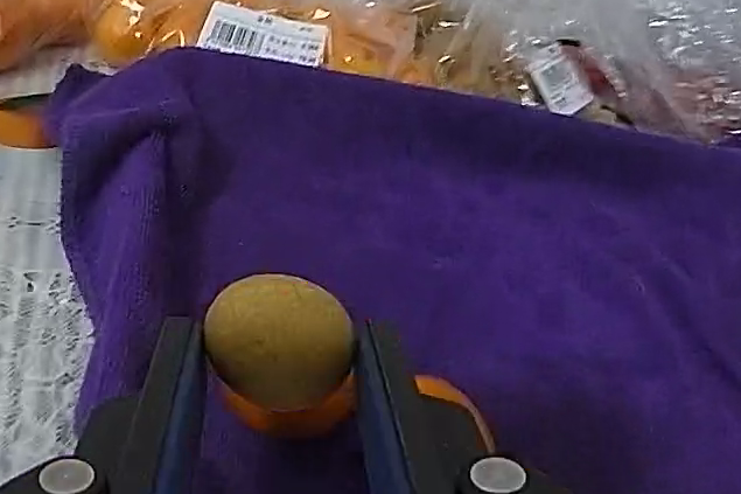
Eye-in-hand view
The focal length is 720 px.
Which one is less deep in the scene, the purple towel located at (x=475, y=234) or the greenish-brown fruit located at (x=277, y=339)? The greenish-brown fruit
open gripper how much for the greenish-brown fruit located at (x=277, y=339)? 24 mm
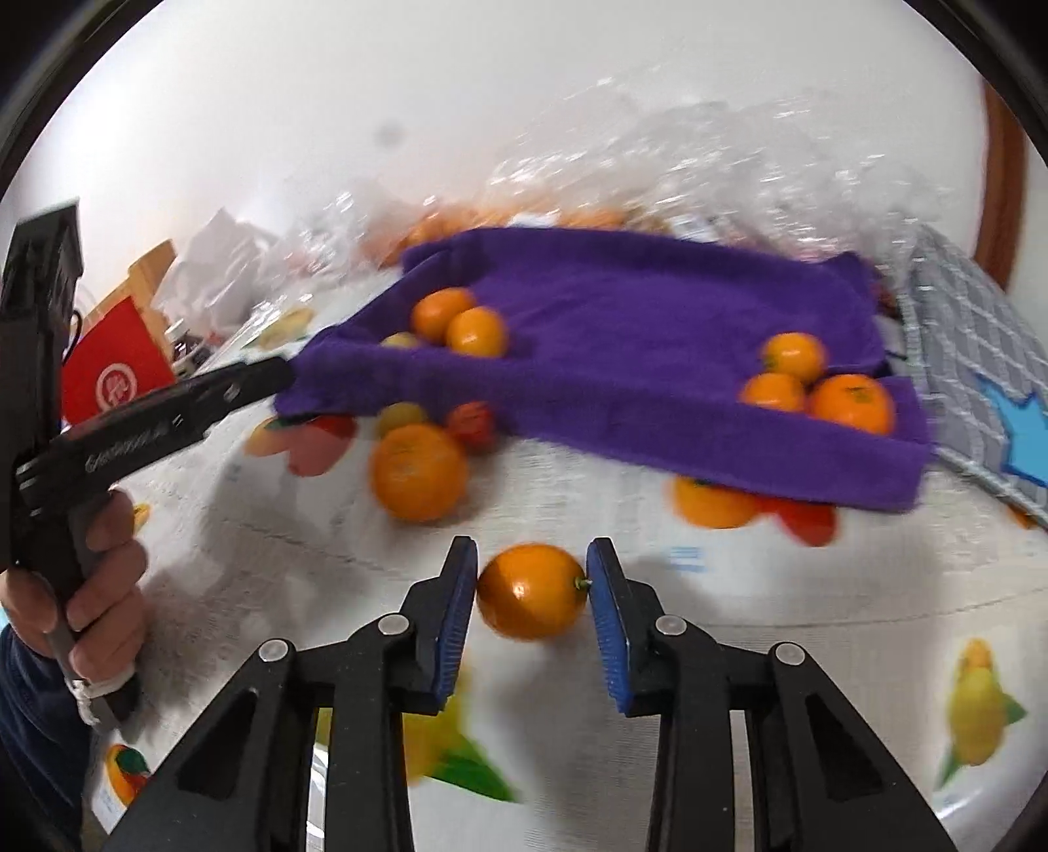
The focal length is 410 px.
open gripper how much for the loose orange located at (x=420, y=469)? 41 mm
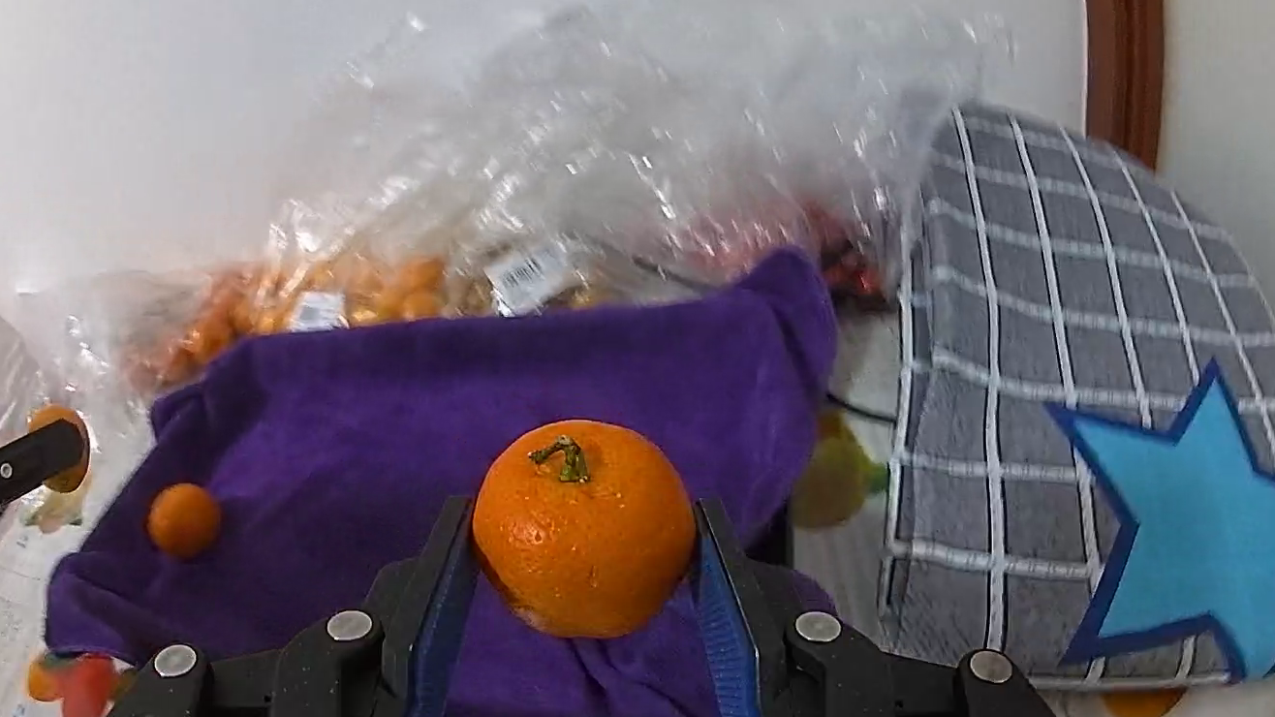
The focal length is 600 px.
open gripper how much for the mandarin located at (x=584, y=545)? 40 mm
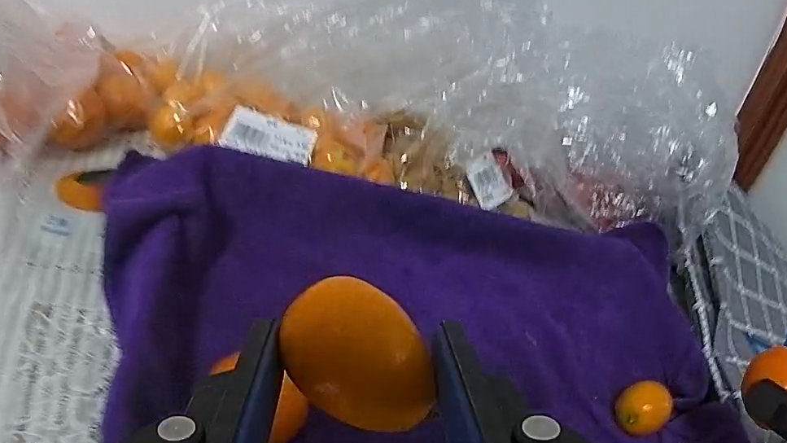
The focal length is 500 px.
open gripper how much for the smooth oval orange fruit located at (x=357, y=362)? 31 mm
